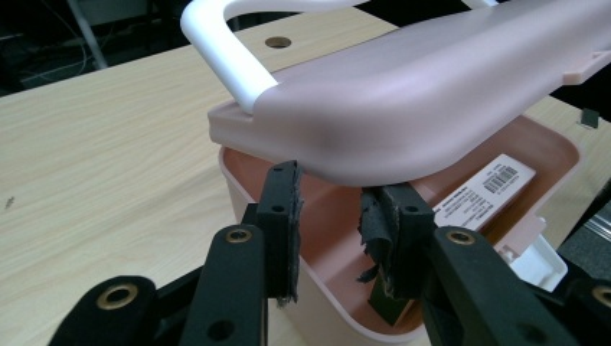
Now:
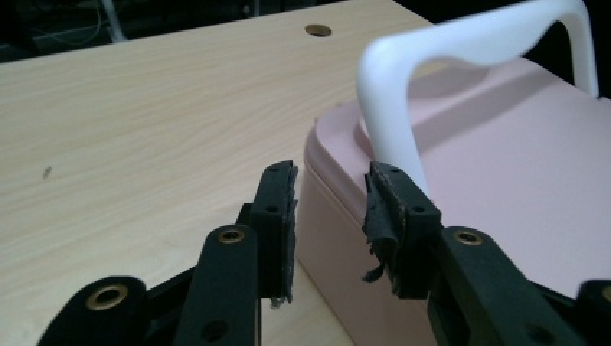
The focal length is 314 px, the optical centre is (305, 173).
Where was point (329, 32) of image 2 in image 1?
[289, 43]
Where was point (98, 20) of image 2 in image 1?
[84, 56]
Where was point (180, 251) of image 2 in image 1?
[137, 263]
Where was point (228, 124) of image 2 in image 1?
[187, 140]
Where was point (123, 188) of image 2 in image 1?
[83, 210]
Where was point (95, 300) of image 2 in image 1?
on the gripper
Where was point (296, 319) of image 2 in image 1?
hidden
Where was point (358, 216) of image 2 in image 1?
hidden
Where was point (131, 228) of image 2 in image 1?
[90, 247]
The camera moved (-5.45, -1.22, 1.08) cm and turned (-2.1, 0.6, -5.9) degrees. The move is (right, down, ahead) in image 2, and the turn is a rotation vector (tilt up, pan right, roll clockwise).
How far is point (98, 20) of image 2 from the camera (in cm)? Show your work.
In image 1: (84, 56)
Lens distortion: small
Corrected for the turn = (84, 56) rotated by (2.1, -0.6, 5.9) degrees = (90, 19)
Shift in x = 90 - 98 = -8 px, too small to triangulate
Depth ≈ 162.2 cm
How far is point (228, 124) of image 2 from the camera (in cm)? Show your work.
In image 1: (187, 140)
Lens distortion: small
Corrected for the turn = (187, 140) rotated by (2.1, -0.6, 5.9) degrees = (187, 116)
Shift in x = 187 - 228 = -41 px
Pixels from centre = 187 - 305 = -118 px
Depth = (focal length * move right - pixels from centre * move ahead) / shift = (314 * (-5.45) - (-118) * 1.08) / (-41) = (-1711.3 - (-127.44)) / (-41) = -1583.86 / (-41) = 38.6 cm
